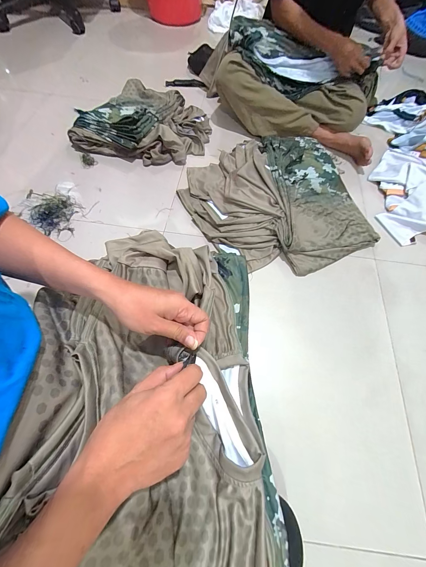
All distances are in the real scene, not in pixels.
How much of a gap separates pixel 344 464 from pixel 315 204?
0.60m

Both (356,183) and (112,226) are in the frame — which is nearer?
(112,226)

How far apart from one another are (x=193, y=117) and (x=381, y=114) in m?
0.75

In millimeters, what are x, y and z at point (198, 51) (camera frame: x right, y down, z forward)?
(-59, -999, 1045)

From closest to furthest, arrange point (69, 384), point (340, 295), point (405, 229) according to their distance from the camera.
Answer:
point (69, 384), point (340, 295), point (405, 229)

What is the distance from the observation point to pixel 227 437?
358mm

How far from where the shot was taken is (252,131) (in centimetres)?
88.1

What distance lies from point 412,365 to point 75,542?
0.68 m

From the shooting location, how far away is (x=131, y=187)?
78.1 cm

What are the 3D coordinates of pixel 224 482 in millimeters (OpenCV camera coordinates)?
(16, 255, 327)

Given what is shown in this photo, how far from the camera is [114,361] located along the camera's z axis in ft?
1.19

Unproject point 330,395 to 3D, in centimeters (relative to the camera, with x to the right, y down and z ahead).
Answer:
(25.1, 23.8, 52.7)

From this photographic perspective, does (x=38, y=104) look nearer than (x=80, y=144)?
No

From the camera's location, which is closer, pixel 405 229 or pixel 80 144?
pixel 405 229

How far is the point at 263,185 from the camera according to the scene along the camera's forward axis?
26.17 inches

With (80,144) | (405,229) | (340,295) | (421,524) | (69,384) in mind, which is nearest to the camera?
(69,384)

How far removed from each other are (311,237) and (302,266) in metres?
0.08

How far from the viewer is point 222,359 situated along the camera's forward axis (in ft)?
1.45

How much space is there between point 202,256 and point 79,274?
0.665 feet

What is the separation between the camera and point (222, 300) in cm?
45.2

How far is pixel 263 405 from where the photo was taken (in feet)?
1.76

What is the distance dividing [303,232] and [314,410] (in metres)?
0.42

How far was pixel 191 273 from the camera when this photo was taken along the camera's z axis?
431mm
